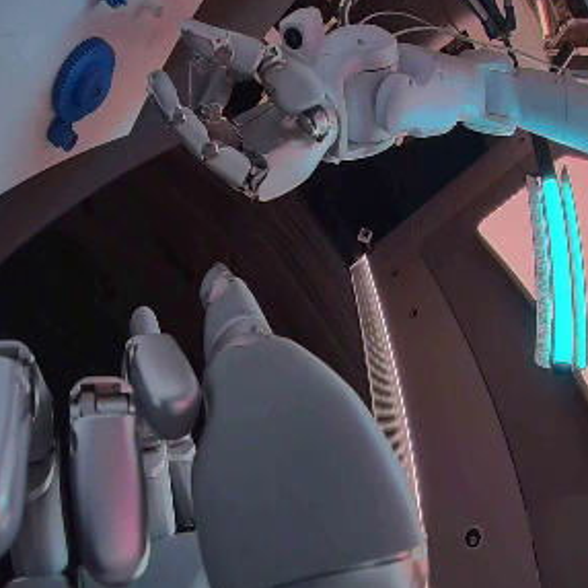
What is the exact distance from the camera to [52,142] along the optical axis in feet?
0.527

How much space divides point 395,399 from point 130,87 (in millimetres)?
2309

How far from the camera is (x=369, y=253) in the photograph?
351.0 centimetres

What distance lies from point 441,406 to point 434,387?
144mm

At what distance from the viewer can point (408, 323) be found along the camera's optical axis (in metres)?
2.499

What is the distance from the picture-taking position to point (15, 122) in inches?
4.44

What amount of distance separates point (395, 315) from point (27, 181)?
2.795 meters

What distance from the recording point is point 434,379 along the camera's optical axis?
6.585 feet

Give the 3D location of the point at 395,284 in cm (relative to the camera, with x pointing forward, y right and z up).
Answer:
(290.3, 107.5, 10.4)

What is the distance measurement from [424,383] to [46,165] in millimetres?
2337

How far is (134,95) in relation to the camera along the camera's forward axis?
0.267 metres

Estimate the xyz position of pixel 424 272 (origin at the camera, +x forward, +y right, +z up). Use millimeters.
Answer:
(2708, 1312, 210)

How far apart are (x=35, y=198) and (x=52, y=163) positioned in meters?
0.037

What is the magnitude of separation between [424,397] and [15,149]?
2.311m

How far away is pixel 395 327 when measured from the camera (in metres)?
2.575

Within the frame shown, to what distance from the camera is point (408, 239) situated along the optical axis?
3.148 meters

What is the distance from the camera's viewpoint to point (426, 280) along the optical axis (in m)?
2.631

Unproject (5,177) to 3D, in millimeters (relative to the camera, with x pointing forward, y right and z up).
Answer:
(128, -207, 88)
